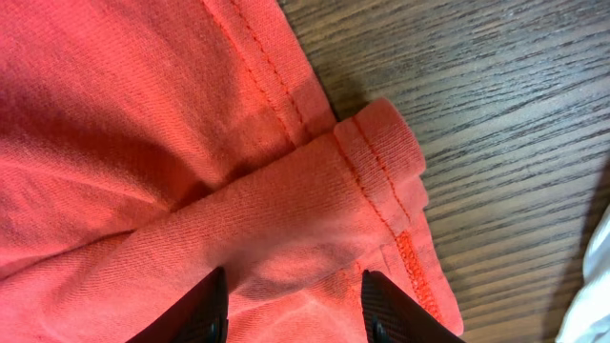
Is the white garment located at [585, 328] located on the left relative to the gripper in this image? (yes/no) no
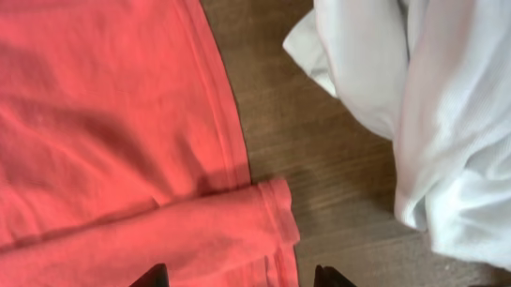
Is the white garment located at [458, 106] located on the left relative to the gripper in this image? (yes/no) no
